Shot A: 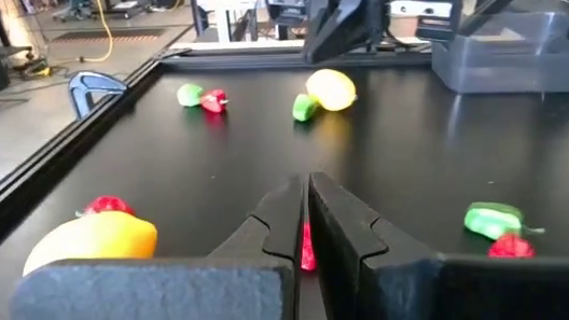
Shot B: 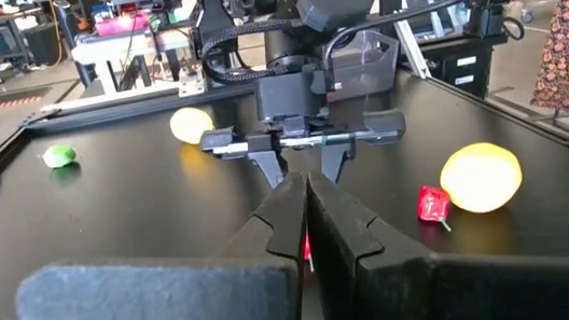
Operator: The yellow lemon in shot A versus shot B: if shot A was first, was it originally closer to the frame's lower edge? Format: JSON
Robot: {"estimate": "no"}
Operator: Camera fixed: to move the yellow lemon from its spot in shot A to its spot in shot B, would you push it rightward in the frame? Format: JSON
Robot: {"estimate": "yes"}
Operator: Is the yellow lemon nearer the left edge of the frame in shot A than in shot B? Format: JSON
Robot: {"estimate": "yes"}
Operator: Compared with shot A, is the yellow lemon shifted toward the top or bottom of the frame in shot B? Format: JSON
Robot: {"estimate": "bottom"}
